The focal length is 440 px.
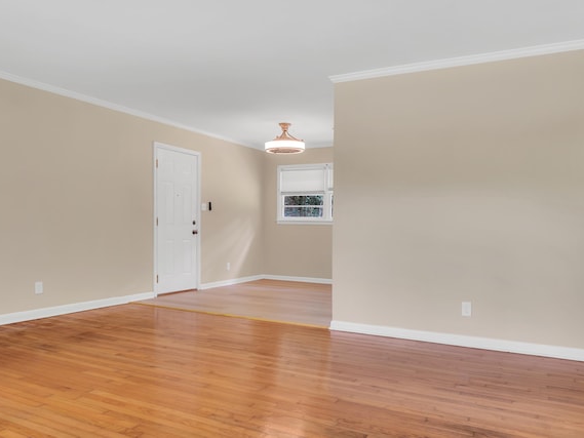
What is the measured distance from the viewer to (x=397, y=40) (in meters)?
3.40

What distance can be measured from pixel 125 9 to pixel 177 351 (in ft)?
8.46

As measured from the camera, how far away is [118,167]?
18.3 ft

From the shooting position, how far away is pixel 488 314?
366 centimetres

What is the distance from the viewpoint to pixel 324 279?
7.68 meters

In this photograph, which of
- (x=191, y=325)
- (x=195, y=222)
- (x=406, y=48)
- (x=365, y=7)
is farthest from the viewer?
(x=195, y=222)

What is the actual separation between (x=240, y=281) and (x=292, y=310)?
2.59 meters

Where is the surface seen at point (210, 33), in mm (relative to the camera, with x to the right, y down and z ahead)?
(-618, -1419, 3346)

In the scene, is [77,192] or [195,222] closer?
[77,192]

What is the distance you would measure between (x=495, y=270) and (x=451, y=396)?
1.42 metres

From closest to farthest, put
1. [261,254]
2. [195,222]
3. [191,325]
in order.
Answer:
[191,325] → [195,222] → [261,254]

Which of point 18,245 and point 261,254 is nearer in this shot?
point 18,245

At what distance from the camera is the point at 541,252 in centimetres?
349

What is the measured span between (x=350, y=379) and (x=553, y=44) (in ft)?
9.97

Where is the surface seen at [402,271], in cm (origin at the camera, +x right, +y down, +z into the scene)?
(102, 48, 398)

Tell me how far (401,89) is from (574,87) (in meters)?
1.39

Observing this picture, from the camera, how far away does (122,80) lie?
4.53m

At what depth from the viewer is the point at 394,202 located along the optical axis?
4045mm

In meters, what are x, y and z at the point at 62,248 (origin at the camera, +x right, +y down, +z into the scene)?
(-2.55, 0.33, 4.92)

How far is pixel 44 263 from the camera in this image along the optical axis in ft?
15.6

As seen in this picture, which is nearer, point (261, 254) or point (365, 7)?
point (365, 7)

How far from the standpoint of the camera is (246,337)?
13.1 ft

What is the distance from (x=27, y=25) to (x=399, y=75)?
10.0 ft
